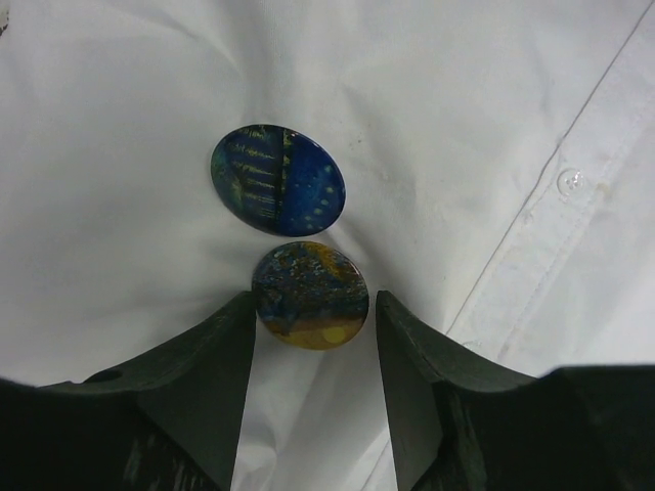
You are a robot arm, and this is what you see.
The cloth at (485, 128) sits 3.7 inches from the gripper's fingertips.
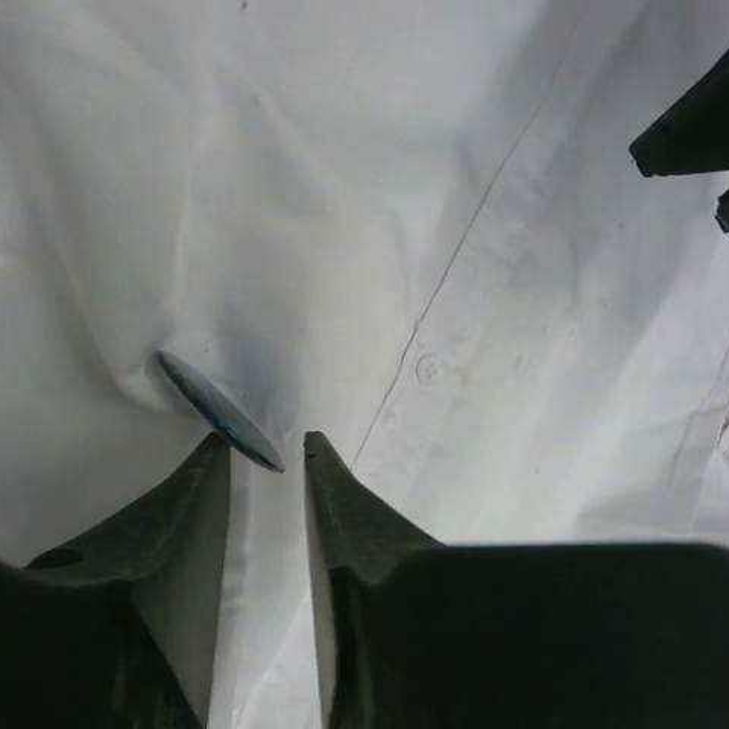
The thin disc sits 0.7 inches from the gripper's fingertips.
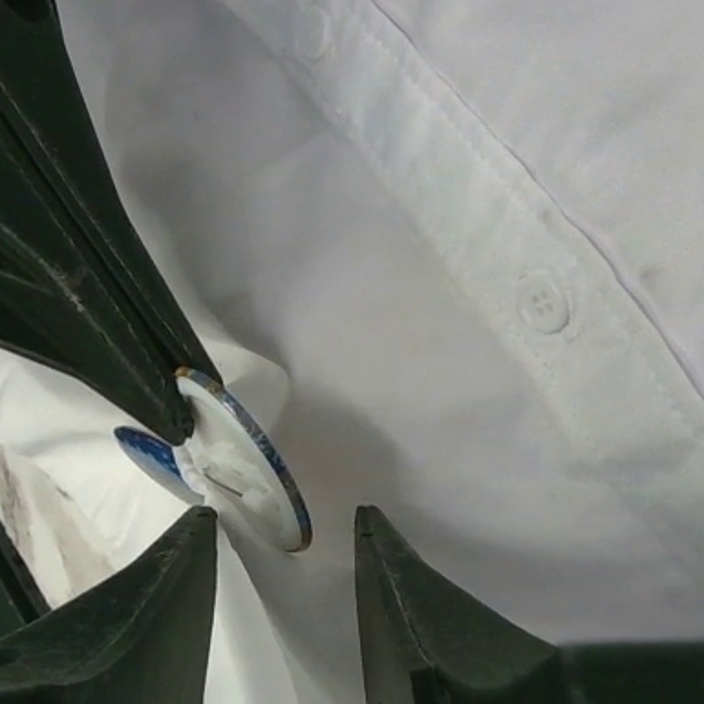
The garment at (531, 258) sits 2.8 inches from the gripper's fingertips.
